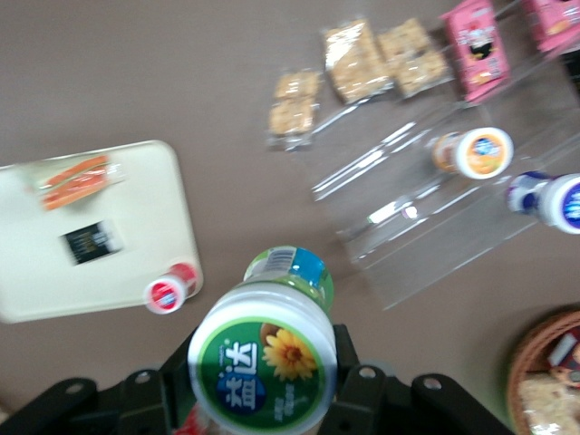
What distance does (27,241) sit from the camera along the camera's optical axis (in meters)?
0.60

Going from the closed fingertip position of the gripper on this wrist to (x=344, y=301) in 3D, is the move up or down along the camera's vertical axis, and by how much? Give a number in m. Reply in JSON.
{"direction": "down", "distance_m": 0.088}

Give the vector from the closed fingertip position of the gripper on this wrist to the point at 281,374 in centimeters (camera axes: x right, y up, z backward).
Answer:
(0.5, -0.1, 3.3)

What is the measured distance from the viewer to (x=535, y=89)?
51.3 centimetres

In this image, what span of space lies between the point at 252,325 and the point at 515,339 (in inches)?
25.10

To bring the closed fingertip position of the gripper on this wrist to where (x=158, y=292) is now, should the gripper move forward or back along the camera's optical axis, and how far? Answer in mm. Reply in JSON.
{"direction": "forward", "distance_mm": 357}

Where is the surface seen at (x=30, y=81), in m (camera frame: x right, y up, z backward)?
(-0.417, 0.217, -0.547)

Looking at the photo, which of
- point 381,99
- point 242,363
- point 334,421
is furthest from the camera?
point 381,99

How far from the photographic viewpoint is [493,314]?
585 millimetres

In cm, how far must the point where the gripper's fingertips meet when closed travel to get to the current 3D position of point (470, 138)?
32.2

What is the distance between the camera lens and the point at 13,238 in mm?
596

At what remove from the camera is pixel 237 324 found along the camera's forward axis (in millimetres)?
121

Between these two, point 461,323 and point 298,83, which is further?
point 461,323

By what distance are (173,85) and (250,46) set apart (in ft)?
0.44

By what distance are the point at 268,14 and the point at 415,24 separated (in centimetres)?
21.1

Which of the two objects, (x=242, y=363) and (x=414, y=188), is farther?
(x=414, y=188)

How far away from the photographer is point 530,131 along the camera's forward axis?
0.53m

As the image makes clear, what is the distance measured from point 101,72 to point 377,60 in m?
0.42

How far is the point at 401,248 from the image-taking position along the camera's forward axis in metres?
0.57

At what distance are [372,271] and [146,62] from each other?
1.601ft

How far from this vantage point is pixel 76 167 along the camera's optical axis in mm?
509

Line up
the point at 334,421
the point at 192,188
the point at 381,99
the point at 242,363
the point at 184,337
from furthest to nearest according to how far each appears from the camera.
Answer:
the point at 184,337
the point at 192,188
the point at 381,99
the point at 242,363
the point at 334,421

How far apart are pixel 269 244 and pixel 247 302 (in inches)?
18.03

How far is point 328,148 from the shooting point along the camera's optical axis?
0.54 meters

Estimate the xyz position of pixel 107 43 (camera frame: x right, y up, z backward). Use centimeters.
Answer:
(-28.7, 26.8, -53.2)

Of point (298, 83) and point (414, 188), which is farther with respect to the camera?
point (414, 188)

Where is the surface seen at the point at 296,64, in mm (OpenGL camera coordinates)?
(4, 231, -523)
